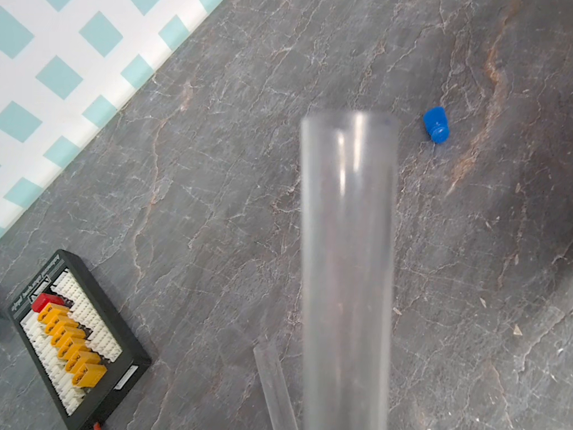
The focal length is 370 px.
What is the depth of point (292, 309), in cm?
26.6
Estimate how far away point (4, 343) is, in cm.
33.7
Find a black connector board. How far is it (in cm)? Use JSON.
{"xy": [64, 280], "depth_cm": 31.6}
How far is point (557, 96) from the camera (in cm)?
26.0
